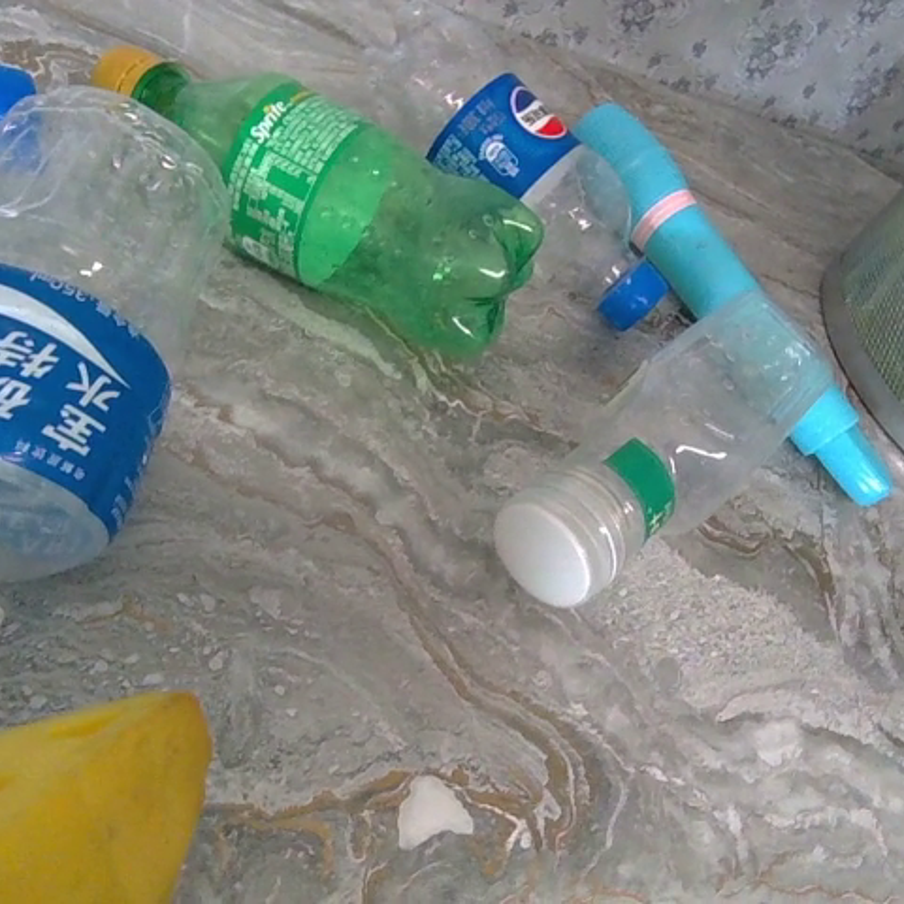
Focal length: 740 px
Question: If a cloth is pulled across the picture starting from the left edge, which gets covered first: the small bottle at (516, 129) or the green bottle at (356, 208)? Return JSON.
Answer: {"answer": "the green bottle"}

Question: Approaching the green bottle at (356, 208) to sweep it over to the small bottle at (516, 129): come at it from the left or right, in camera terms? Return JSON.
Answer: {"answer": "left"}

